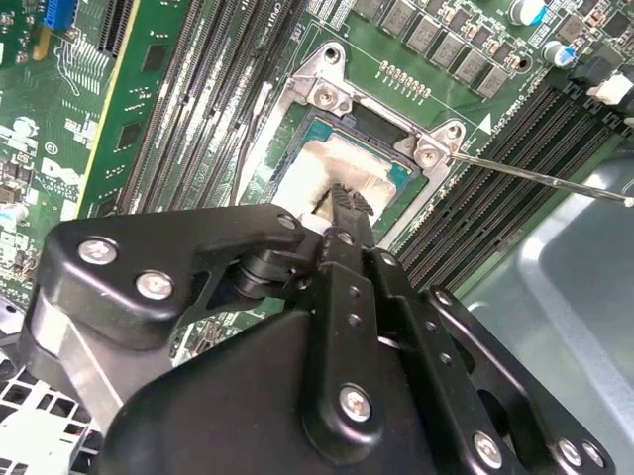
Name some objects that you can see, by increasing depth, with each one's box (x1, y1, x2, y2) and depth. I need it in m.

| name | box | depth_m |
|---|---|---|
| green motherboard | [0, 0, 634, 305] | 0.118 |
| white plastic connector | [587, 73, 634, 105] | 0.129 |
| cylindrical capacitor | [542, 41, 577, 68] | 0.132 |
| metal CPU socket bracket | [239, 42, 466, 248] | 0.141 |
| white plastic grid | [0, 371, 102, 475] | 0.227 |

